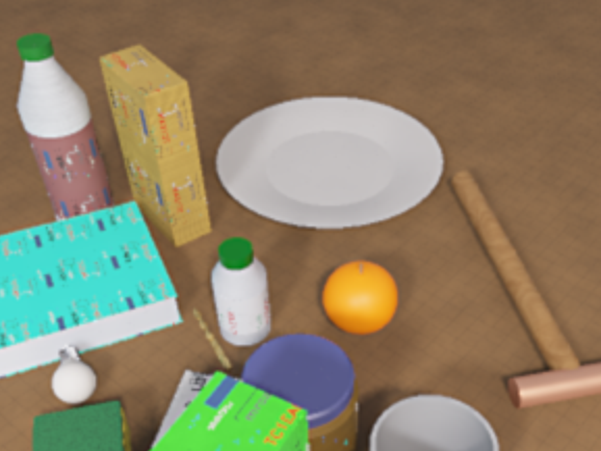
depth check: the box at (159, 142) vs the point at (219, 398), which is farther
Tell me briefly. I think the box at (159, 142).
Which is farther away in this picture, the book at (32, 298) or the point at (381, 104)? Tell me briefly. It's the point at (381, 104).
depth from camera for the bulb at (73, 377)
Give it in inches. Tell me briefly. Approximately 24.6 inches.
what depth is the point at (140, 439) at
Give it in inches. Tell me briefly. Looks like 24.1 inches.
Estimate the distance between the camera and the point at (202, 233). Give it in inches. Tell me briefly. Somewhere near 32.0 inches.
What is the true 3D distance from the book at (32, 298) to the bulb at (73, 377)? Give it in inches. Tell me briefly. They're about 4.3 inches apart.
